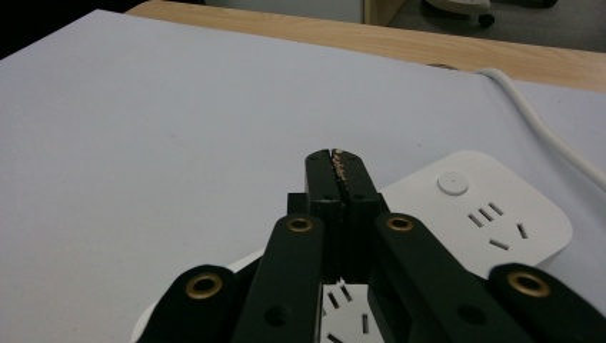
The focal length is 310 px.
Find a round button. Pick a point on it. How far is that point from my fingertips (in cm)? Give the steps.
Where the fingertips would meet: pixel (327, 189), depth ≈ 11.2 cm
Round button: pixel (453, 185), depth ≈ 16.8 cm
Forward = object depth - fingertip depth = 16.8 - 11.2 = 5.6 cm
Right of the fingertips ≈ 7.3 cm
Down from the fingertips ≈ 0.1 cm
Straight-line distance = √(forward² + right² + down²) = √(5.6² + 7.3² + 0.1²) = 9.2 cm
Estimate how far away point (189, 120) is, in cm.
30.1
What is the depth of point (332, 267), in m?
0.082
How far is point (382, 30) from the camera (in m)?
0.384
